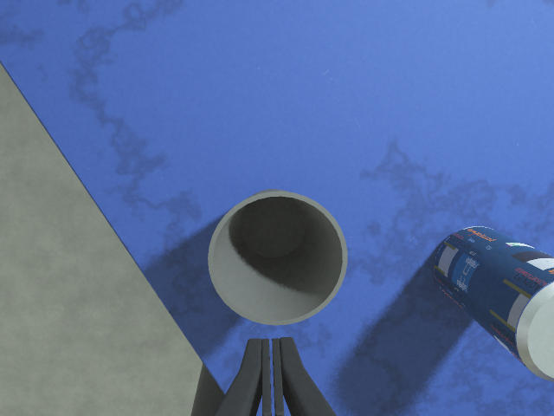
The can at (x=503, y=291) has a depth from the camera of 25.9 centimeters.
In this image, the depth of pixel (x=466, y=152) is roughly 33.8 centimeters.
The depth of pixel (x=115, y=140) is 32.4 centimeters.
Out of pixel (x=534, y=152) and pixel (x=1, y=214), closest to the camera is pixel (x=534, y=152).
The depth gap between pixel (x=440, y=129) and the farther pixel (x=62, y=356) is 66.6 centimeters.
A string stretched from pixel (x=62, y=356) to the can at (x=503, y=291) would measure 102.4 centimeters.
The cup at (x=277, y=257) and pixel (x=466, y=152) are 17.2 centimeters apart.
